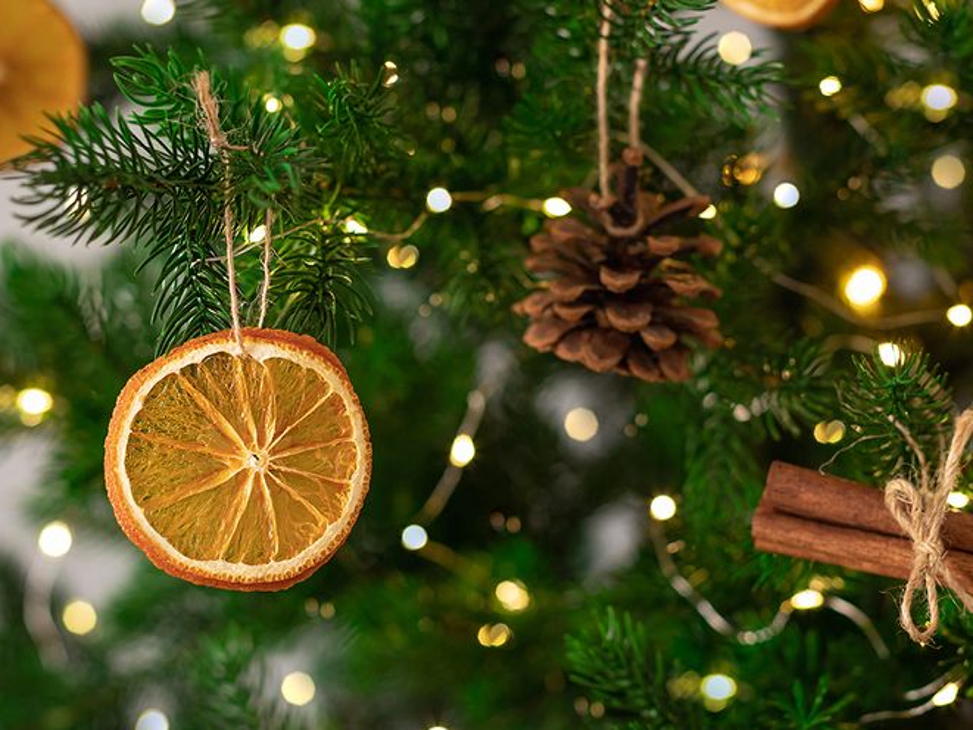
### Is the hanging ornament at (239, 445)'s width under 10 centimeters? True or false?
true

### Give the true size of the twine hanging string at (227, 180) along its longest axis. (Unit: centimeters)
6.9

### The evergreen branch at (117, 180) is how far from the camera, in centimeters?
42.5

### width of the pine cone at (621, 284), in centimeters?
5.5

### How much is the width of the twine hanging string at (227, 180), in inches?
0.4

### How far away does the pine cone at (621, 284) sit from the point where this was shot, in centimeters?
48.5

